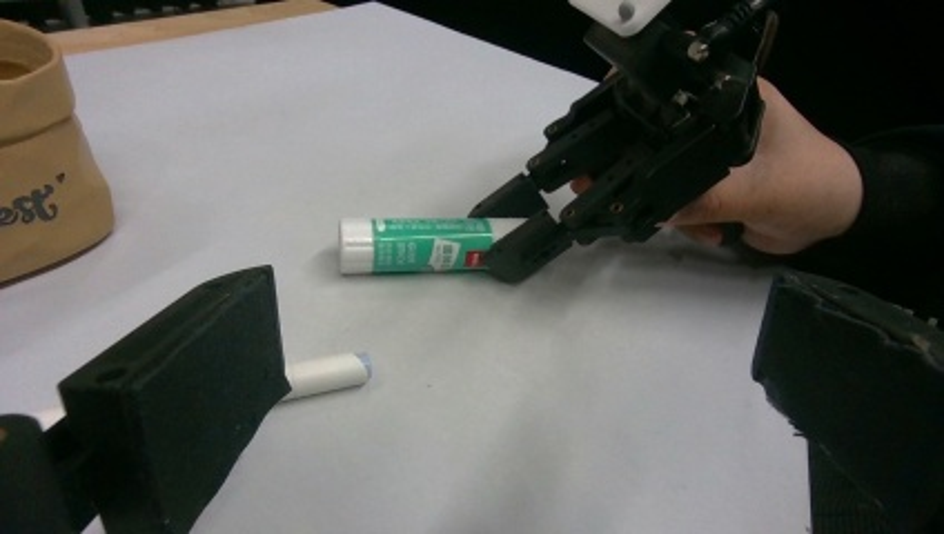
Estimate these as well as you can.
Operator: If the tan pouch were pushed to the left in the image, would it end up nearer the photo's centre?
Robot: No
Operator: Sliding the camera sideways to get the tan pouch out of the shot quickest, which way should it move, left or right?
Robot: Right
